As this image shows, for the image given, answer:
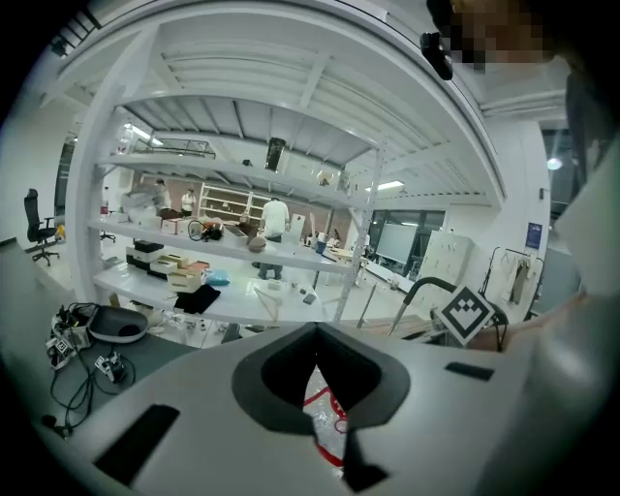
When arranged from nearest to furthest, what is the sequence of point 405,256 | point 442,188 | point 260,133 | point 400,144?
point 260,133 < point 400,144 < point 442,188 < point 405,256

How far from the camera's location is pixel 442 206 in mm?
2889

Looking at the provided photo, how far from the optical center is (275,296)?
1.138m

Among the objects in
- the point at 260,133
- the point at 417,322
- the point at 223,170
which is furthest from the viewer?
the point at 417,322

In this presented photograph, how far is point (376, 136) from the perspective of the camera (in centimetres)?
185.8

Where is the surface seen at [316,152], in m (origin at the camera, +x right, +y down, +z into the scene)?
(0.026, -0.863, 1.155)

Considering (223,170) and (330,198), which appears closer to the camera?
(223,170)

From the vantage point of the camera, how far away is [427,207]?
3381 mm

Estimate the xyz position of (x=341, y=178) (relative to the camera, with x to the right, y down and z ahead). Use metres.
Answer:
(0.169, -0.429, 0.820)

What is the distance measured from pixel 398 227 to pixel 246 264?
4.670m

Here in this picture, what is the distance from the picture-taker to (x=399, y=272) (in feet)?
13.720

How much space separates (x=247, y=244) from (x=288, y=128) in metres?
0.855

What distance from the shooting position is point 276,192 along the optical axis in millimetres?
1219

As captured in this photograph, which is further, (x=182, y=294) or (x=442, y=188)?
(x=442, y=188)

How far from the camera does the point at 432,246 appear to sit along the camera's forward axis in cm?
275.5

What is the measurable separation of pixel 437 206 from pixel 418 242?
1201mm

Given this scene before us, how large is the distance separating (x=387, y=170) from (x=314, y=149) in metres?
2.226

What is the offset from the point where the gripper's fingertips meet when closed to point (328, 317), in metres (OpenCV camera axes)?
(0.110, 0.461, 0.942)

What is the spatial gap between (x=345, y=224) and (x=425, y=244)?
2711 millimetres

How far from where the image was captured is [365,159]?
2.608 m

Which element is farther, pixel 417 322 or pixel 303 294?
pixel 417 322

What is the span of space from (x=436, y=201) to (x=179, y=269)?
192.13 inches

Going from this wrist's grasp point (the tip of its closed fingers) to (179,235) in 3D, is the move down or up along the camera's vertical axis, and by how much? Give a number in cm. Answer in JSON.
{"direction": "up", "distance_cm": 13.2}

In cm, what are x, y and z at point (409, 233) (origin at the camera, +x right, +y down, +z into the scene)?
(296.6, -49.4, 404.1)

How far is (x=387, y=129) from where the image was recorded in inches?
63.85

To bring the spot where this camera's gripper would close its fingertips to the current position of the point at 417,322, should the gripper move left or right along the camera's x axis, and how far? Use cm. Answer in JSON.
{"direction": "right", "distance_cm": 178.6}

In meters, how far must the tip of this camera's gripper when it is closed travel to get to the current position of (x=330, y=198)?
0.770
